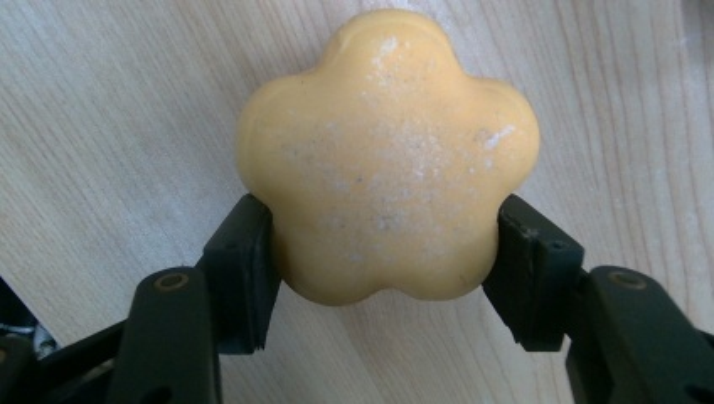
| estimated depth of the surface at (591, 248) (centimeters) | 12 |
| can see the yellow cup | no |
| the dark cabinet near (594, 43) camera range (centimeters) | no dark cabinet in this image |
| the surface at (615, 302) / the flower-shaped yellow soap near (388, 159) distance (centimeters) | 5 |
